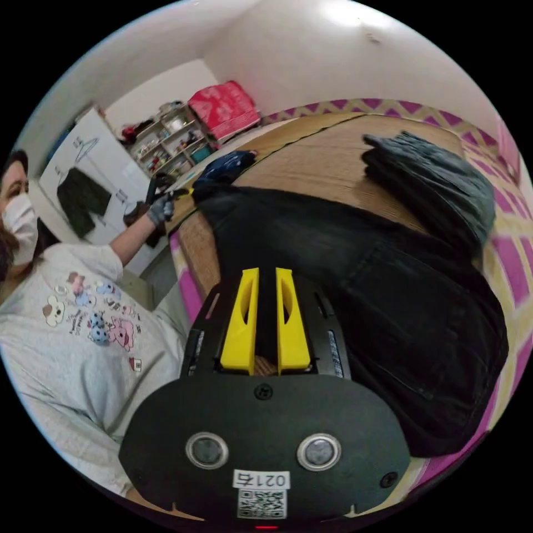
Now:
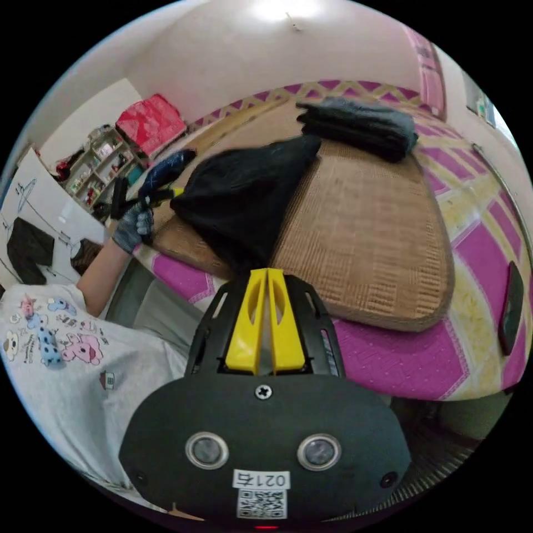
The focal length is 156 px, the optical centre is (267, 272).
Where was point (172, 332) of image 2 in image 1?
[185, 337]
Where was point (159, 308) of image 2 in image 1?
[181, 309]
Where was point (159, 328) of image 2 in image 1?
[176, 327]
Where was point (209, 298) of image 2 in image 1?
hidden
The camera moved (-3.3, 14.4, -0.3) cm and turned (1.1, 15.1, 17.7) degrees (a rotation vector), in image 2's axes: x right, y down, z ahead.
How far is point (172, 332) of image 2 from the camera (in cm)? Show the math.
Same point in image 1: (185, 337)
Lens distortion: too large to triangulate
Depth by eye ≈ 37.4 cm
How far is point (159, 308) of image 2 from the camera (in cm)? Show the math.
Same point in image 1: (181, 309)
Lens distortion: too large to triangulate
Depth by eye ≈ 43.9 cm
